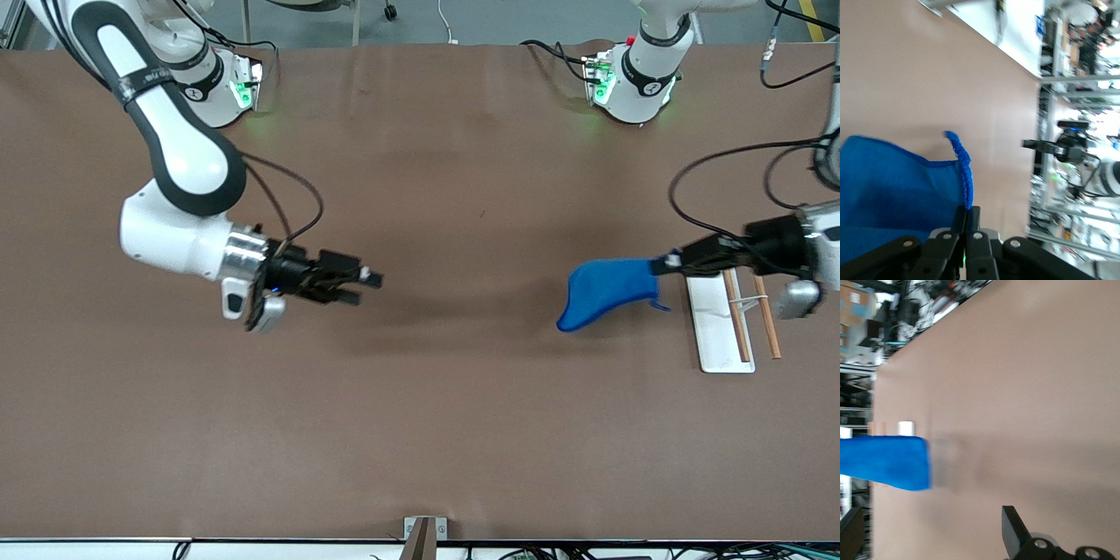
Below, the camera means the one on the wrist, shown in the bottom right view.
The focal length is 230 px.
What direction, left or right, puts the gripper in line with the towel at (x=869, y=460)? Left.
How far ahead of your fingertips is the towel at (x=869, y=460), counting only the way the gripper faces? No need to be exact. About 40 cm.
